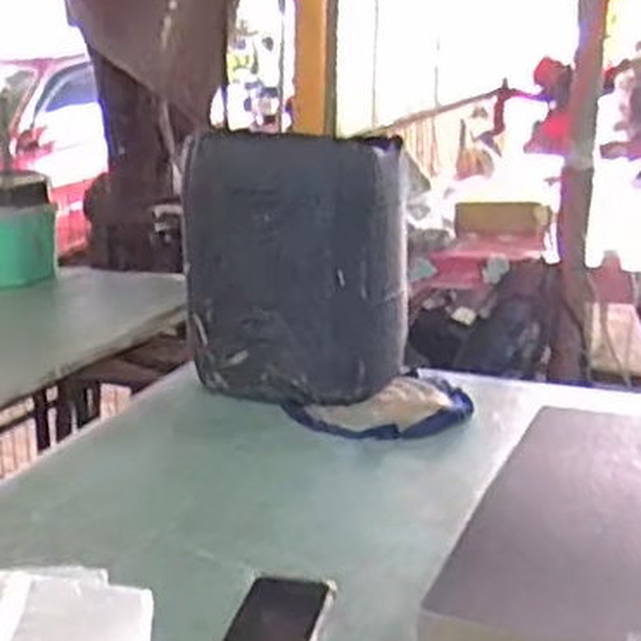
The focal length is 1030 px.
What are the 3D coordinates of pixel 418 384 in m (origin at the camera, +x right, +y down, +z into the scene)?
(0.141, 0.093, 1.500)

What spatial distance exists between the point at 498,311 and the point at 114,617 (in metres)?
1.44

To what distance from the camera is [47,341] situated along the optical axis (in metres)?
2.66

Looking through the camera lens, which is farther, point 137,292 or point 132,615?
point 137,292

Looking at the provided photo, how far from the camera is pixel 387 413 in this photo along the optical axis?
4.514 feet

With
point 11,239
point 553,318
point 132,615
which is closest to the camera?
point 132,615

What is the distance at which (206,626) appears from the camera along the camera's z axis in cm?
90.1

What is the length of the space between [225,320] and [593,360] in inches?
65.92

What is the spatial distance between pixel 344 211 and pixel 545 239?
116.4cm

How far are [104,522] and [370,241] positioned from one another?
1.683 ft

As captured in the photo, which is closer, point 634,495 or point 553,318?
point 634,495

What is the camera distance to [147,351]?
2.27m

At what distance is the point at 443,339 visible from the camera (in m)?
2.17

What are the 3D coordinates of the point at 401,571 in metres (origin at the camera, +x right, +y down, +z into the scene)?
(0.079, 0.246, 1.013)

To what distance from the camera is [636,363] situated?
2761 mm

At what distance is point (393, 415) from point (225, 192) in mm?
369

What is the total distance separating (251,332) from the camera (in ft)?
4.63

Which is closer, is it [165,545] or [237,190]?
[165,545]

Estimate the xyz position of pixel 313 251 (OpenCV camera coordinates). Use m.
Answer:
(-0.010, -0.089, 1.333)

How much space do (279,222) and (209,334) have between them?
0.20m

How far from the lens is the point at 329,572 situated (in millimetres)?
1015

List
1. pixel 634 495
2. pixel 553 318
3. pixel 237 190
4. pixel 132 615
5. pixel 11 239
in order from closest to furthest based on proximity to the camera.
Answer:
1. pixel 634 495
2. pixel 132 615
3. pixel 237 190
4. pixel 553 318
5. pixel 11 239

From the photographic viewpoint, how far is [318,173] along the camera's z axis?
1314 mm
